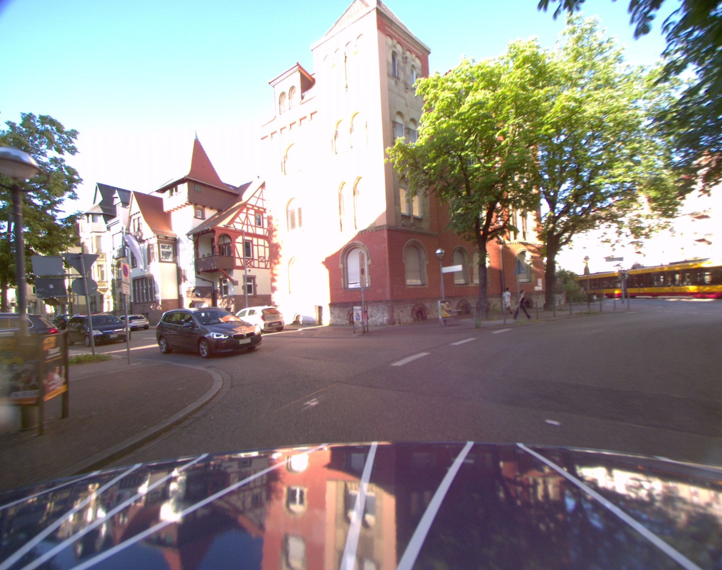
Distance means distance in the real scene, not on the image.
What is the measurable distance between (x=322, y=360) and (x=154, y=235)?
97.8ft

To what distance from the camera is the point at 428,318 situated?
16.5 metres

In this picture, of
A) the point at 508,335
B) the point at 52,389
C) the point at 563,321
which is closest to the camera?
the point at 52,389

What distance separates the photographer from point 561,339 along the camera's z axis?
906 cm

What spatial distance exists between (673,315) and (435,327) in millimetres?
12591

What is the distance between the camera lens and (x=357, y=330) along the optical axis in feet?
47.5

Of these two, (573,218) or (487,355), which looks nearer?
(487,355)

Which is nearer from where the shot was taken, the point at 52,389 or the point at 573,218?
the point at 52,389

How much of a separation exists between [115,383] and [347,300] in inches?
432

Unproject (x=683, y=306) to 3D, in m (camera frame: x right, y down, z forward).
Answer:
(23.72, 1.54, 19.45)

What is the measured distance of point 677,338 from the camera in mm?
8199

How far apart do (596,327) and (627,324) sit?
1879 mm

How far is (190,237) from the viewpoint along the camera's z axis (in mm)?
29340

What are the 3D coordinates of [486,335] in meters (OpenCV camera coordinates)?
(5.05, 2.02, 10.98)

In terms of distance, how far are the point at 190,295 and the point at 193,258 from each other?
3.68m

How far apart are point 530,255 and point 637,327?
11963 millimetres

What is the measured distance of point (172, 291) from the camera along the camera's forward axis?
99.0 feet

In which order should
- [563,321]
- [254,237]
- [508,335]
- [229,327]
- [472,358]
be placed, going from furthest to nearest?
1. [254,237]
2. [563,321]
3. [508,335]
4. [229,327]
5. [472,358]

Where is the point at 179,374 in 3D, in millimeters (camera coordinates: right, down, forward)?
(-4815, 2394, 7705)

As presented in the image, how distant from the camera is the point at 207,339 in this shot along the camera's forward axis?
8920mm

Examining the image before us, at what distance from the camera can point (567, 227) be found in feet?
59.1

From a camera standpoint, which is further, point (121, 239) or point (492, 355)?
point (121, 239)

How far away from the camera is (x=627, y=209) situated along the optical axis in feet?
51.9
